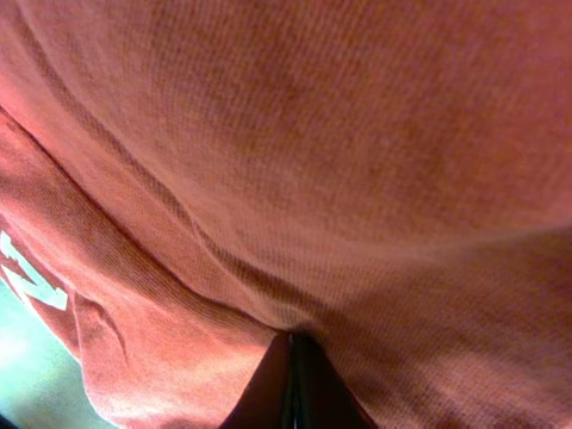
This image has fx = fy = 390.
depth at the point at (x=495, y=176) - 2.1 in
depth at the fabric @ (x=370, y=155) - 2.3 in
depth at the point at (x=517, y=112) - 1.9 in
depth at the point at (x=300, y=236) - 2.9 in
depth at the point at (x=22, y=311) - 10.2 in
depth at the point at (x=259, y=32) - 2.3 in
